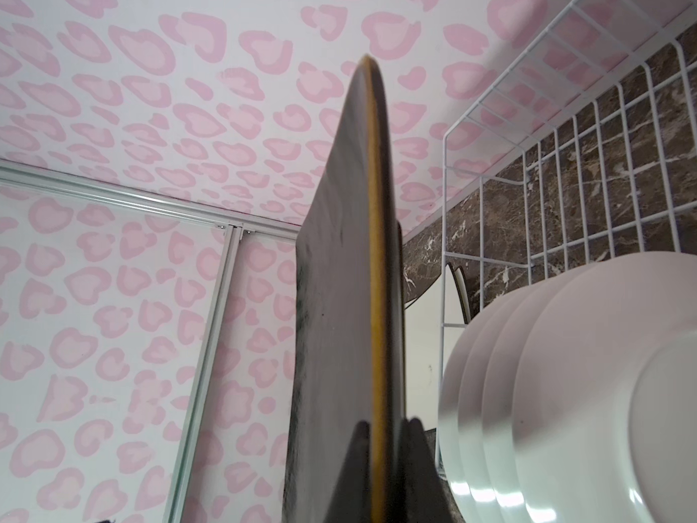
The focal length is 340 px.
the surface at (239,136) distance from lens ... 57.9 cm
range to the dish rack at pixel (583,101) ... 37.1 cm
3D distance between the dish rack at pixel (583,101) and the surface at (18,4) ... 67.1 cm
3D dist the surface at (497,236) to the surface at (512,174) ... 8.8 cm
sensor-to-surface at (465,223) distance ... 56.8 cm
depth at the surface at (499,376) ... 19.8 cm
